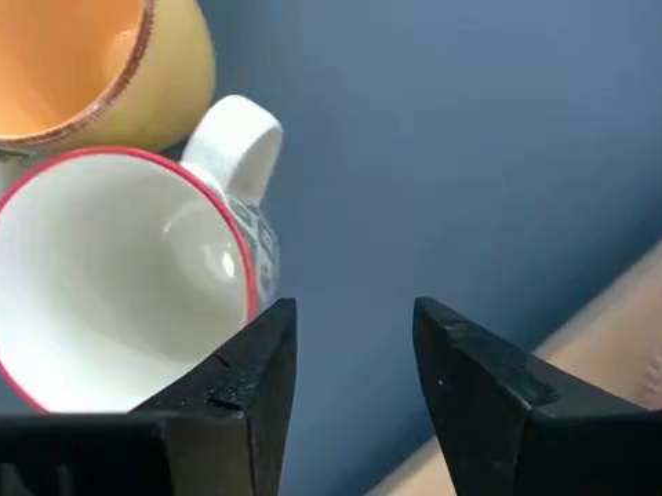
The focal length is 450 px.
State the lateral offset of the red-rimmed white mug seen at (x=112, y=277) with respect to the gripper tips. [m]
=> 0.10 to the left
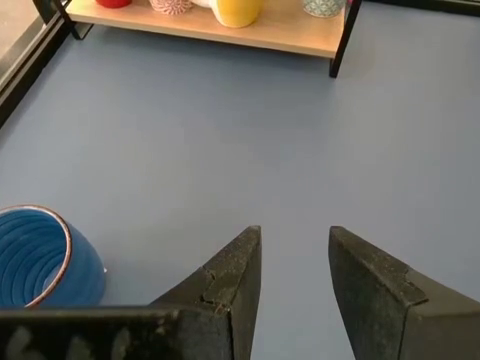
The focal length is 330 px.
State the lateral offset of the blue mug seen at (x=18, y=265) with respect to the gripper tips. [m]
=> 0.23 to the left
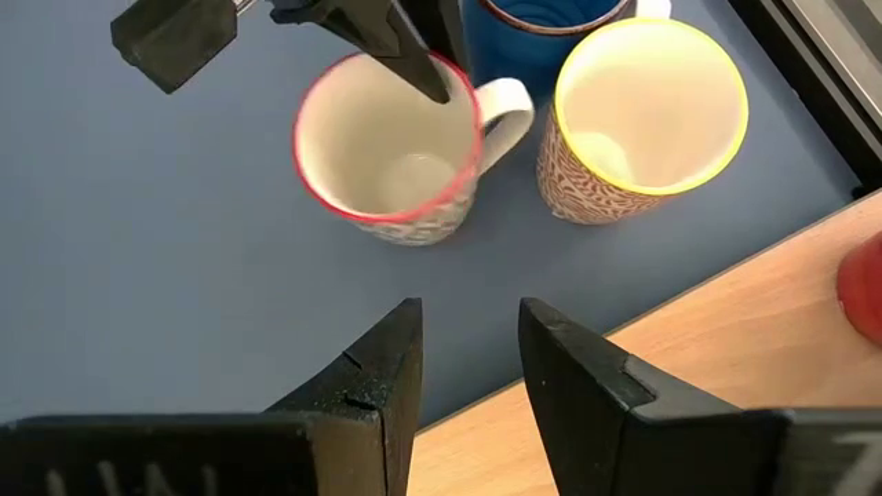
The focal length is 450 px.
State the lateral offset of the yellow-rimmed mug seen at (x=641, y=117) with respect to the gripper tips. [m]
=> 0.10 to the right
